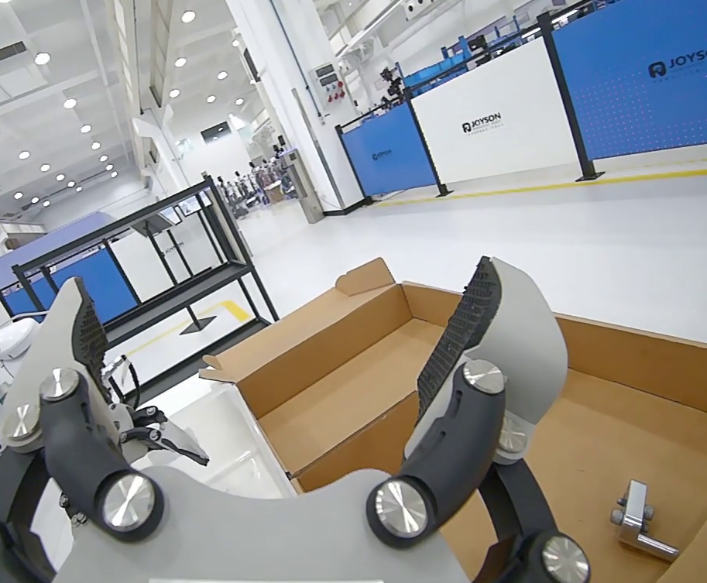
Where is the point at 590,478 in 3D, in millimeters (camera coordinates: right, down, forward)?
(185, 148, 334)

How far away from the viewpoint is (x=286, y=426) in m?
0.511

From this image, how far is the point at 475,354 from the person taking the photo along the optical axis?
95mm

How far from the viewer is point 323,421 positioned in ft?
1.640

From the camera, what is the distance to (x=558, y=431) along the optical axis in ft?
1.255

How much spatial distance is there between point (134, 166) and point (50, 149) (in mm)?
1259

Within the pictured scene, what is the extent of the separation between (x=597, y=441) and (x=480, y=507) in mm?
116

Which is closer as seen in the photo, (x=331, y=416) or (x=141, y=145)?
(x=331, y=416)

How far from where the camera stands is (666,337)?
1.176 feet

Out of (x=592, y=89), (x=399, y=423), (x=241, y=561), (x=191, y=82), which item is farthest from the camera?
(x=191, y=82)

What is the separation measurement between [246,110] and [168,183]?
5.465 ft

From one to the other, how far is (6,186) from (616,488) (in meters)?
7.144

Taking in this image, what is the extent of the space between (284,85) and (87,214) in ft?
12.107

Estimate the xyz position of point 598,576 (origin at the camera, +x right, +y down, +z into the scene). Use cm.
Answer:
(15.9, 18.5, 27.3)

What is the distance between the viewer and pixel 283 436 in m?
0.498

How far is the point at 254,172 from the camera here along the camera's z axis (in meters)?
5.077

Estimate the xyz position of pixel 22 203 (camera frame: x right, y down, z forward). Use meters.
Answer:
(-5.012, -1.282, 4.771)

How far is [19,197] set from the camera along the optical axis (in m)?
4.740

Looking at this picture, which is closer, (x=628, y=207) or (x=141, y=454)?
(x=141, y=454)

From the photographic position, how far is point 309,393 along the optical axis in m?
0.558

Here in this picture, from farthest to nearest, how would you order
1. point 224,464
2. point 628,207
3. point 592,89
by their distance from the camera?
point 592,89 > point 628,207 > point 224,464

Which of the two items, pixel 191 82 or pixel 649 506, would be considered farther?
pixel 191 82

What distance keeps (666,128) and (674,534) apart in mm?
3162
